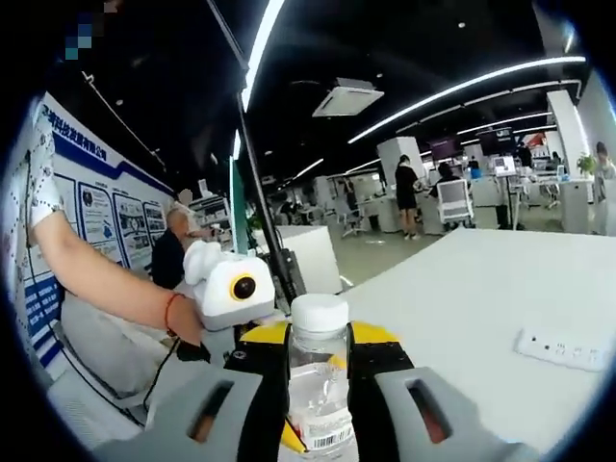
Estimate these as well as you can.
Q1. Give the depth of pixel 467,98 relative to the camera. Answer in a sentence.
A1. I'd estimate 297.5 centimetres.

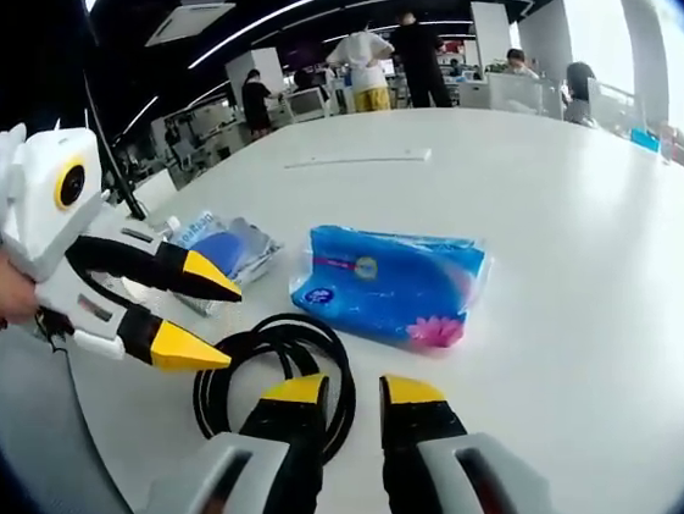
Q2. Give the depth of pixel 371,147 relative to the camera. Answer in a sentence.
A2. I'd estimate 49.8 centimetres.

